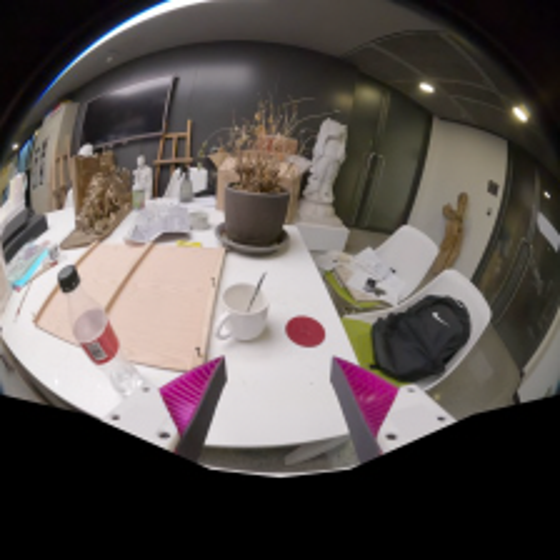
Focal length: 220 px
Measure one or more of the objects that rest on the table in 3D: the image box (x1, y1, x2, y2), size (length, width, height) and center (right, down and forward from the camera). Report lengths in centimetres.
white mug: [215, 282, 270, 340]; [10.8, 9.7, 8.8]; [-7.6, 6.9, 42.9] cm

